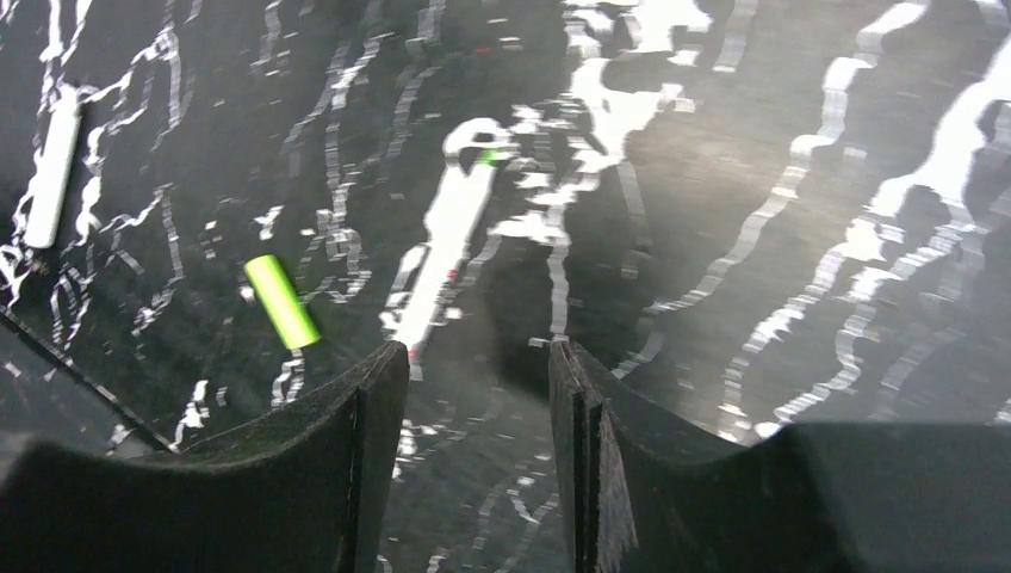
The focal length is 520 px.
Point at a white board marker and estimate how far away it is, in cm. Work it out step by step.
Position in the image: (64, 122)
Edges: (36, 247), (71, 86)
Span in the image = sqrt((71 - 36)^2 + (247 - 86)^2) = 165 px
Real span: about 7.9 cm
Depth = focal length * real span / span in the image = 520 * 7.9 / 165 = 24.9 cm
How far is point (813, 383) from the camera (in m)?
0.173
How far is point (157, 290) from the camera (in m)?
0.243
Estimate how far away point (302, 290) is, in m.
0.221
